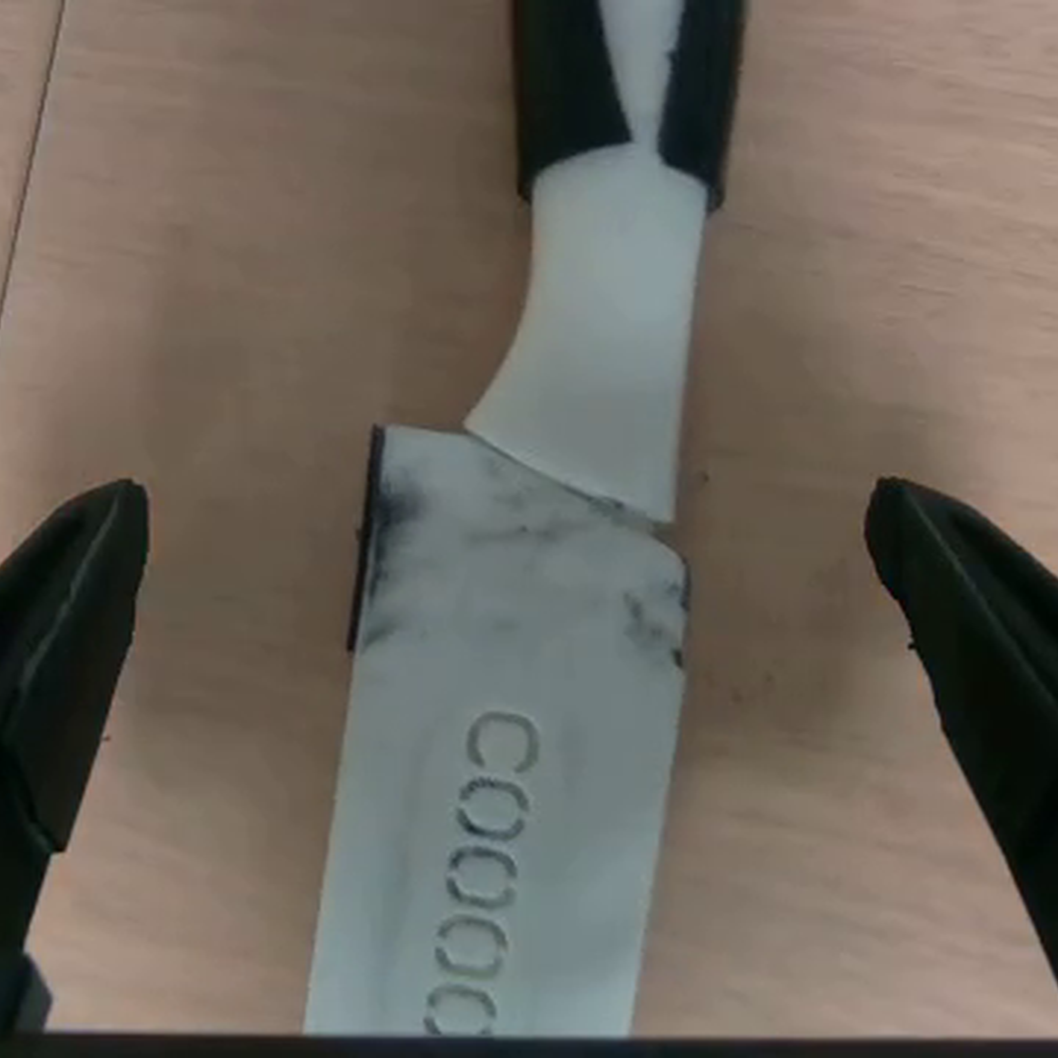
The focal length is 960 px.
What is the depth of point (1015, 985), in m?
0.139
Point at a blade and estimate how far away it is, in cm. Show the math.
Pixel: (515, 692)
Endpoints: (349, 728), (667, 765)
Apparent span = √((667 − 349)² + (765 − 728)²) = 320 px
Real span ≈ 3.7 cm
Depth = focal length × real span / apparent span = 960 × 3.7 / 320 = 11.1 cm
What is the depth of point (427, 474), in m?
0.114
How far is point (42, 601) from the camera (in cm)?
9.7
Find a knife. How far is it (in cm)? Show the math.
Pixel: (521, 586)
Endpoints: (368, 498), (651, 531)
Apparent span = √((651 − 368)² + (531 − 498)²) = 285 px
Real span ≈ 3.4 cm
Depth = focal length × real span / apparent span = 960 × 3.4 / 285 = 11.5 cm
